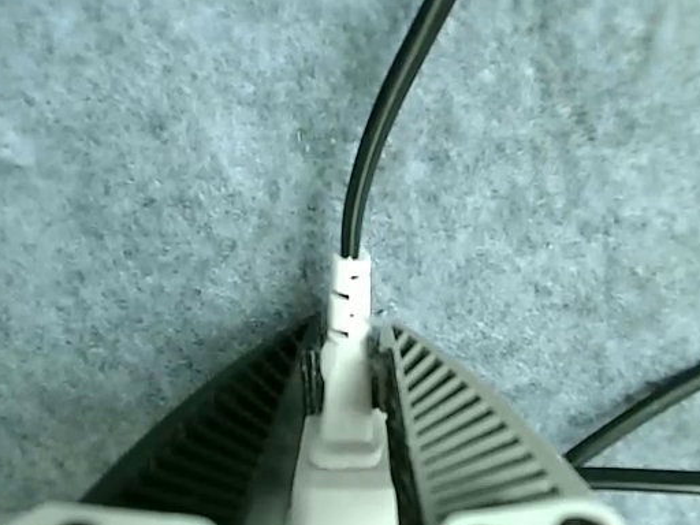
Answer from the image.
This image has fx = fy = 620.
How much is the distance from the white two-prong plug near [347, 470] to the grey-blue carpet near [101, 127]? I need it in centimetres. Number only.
8.0
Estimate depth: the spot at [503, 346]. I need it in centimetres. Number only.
13.4
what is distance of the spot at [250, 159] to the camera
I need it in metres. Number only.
0.117
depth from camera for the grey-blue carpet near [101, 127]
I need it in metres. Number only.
0.116
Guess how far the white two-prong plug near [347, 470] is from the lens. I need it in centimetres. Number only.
12.0
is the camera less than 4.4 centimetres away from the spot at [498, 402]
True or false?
False.
